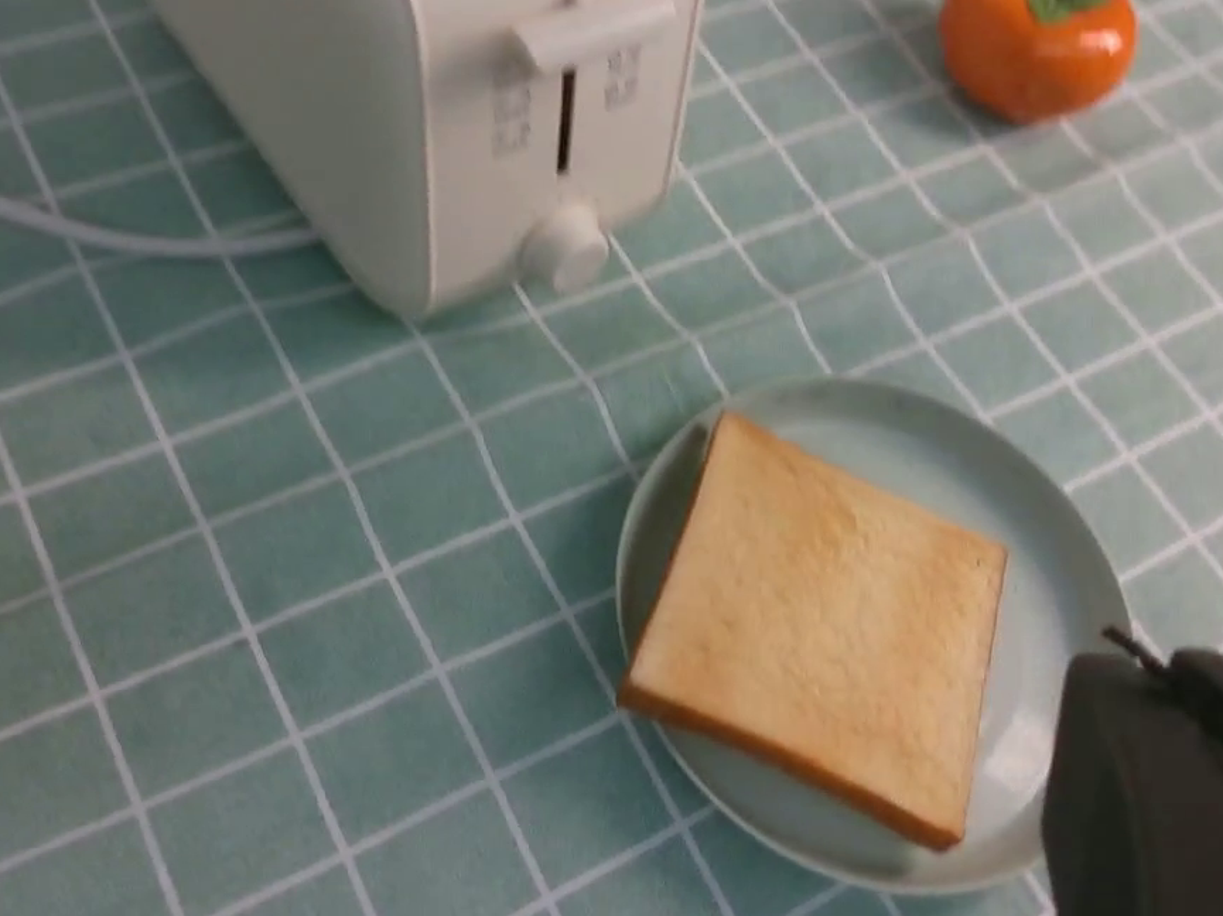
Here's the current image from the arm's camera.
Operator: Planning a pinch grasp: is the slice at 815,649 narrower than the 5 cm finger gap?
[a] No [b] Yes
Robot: a
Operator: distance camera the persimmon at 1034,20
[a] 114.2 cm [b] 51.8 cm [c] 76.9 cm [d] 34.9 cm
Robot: b
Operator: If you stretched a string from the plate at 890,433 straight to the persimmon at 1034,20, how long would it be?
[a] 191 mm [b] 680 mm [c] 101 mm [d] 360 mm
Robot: a
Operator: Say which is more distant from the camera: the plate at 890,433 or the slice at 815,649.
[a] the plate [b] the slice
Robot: a
